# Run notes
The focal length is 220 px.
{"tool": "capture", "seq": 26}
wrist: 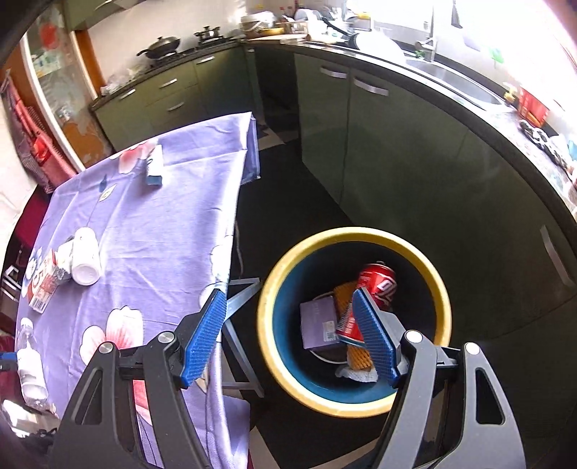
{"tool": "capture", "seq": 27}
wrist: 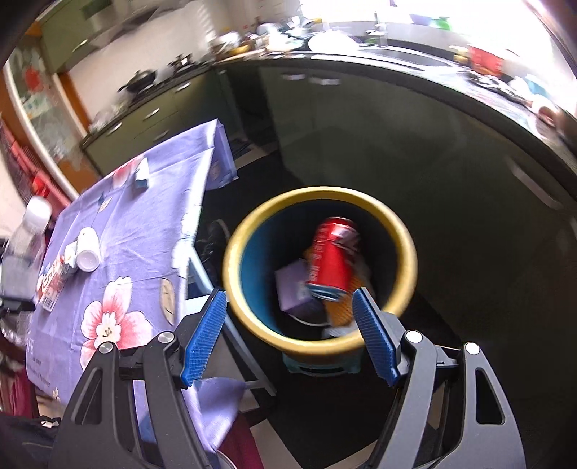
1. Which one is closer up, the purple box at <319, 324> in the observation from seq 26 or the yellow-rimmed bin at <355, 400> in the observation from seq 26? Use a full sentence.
Of the yellow-rimmed bin at <355, 400> in the observation from seq 26 and the purple box at <319, 324> in the observation from seq 26, the one nearer the lens is the yellow-rimmed bin.
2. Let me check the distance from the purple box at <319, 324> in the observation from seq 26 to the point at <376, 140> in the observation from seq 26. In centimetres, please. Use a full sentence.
The point at <376, 140> in the observation from seq 26 lies at a distance from the purple box at <319, 324> in the observation from seq 26 of about 55.1 centimetres.
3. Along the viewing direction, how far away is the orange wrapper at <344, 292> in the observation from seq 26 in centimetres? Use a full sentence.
The picture puts the orange wrapper at <344, 292> in the observation from seq 26 at a depth of 33.7 centimetres.
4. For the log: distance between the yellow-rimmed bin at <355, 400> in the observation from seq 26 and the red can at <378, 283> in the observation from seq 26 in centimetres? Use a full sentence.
Taking depth into account, the yellow-rimmed bin at <355, 400> in the observation from seq 26 and the red can at <378, 283> in the observation from seq 26 are 15.1 centimetres apart.
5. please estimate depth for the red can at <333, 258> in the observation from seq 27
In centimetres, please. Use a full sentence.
The distance from the camera to the red can at <333, 258> in the observation from seq 27 is 29.5 centimetres.
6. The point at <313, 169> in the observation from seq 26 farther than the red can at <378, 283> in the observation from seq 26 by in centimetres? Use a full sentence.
The depth of the point at <313, 169> in the observation from seq 26 exceeds that of the red can at <378, 283> in the observation from seq 26 by 91.7 centimetres.
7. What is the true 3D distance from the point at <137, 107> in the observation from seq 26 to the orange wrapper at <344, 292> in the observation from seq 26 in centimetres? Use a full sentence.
The 3D distance between the point at <137, 107> in the observation from seq 26 and the orange wrapper at <344, 292> in the observation from seq 26 comes to 188.7 centimetres.
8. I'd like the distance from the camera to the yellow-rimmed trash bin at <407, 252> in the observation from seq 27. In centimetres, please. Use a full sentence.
The picture puts the yellow-rimmed trash bin at <407, 252> in the observation from seq 27 at a depth of 23.4 centimetres.
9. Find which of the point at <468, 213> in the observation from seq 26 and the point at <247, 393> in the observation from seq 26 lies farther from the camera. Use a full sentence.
Looking at the point at <468, 213> in the observation from seq 26 and the point at <247, 393> in the observation from seq 26, the one further back is the point at <247, 393> in the observation from seq 26.
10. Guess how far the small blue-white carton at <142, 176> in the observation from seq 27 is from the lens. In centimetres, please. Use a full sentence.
From where the picture was taken, the small blue-white carton at <142, 176> in the observation from seq 27 is about 35.4 centimetres away.
